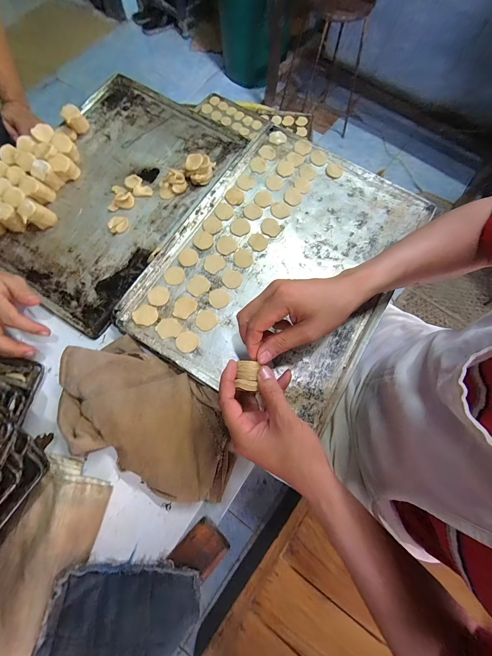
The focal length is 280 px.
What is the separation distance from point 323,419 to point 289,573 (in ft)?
2.494

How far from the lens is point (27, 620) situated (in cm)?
28.0

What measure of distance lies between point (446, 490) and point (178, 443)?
0.279 meters

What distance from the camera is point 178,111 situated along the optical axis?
546mm

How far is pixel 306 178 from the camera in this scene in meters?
0.492

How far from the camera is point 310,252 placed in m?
0.455

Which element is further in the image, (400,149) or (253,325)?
(400,149)

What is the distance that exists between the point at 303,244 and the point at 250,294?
12.7 cm

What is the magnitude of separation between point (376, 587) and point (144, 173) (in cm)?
66.7

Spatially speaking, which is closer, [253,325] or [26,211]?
[253,325]

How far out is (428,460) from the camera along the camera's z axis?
257 millimetres

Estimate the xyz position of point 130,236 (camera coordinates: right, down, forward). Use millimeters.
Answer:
(-196, -155, 472)

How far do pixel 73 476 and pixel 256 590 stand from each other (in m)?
0.805

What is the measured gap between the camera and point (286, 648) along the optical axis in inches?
30.96

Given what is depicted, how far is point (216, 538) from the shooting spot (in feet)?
1.088

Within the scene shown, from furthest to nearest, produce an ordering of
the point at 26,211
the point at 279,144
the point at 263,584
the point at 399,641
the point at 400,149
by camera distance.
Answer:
the point at 400,149, the point at 263,584, the point at 279,144, the point at 26,211, the point at 399,641

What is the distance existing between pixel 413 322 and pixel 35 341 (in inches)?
27.18

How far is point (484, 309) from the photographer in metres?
1.265

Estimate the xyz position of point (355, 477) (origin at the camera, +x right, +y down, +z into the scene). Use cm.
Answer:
(17.3, 23.5, 43.8)

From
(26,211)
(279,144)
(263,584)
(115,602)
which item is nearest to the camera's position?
(115,602)

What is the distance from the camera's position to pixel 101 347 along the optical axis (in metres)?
0.418

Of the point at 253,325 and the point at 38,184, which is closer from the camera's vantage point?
the point at 253,325

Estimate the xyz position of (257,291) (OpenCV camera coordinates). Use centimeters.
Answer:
(1.7, -5.7, 42.9)
